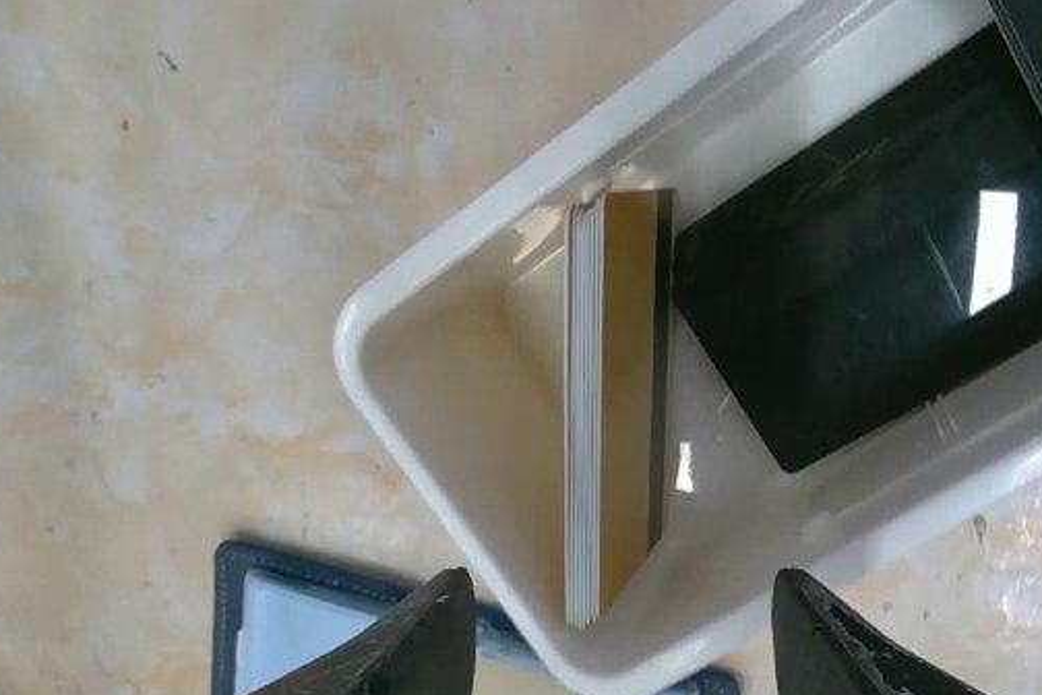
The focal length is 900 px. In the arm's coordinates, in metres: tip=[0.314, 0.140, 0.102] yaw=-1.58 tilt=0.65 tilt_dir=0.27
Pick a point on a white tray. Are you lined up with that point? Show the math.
White tray: pixel (1003, 425)
Going straight down, the gripper lands at: (697, 457)
Error right in the image ≈ 0.065 m
Error up in the image ≈ 0.022 m
Image right, in the arm's axes = (cos(yaw), sin(yaw)) = (cos(-1.58), sin(-1.58)) = (-0.009, -1.000)
Image up, in the arm's axes = (-sin(yaw), cos(yaw)) = (1.000, -0.009)
Move = error right * image right + error up * image up = 0.065 * (-0.009, -1.000) + 0.022 * (1.000, -0.009) = (0.021, -0.065) m
Target = tip + move = (0.314, 0.140) + (0.021, -0.065) = (0.335, 0.075) m
Length of the move = sqrt(0.021^2 + (-0.065)^2) = 0.068 m
Lined up (within 0.02 m)? 0.068 >= 0.02, so no
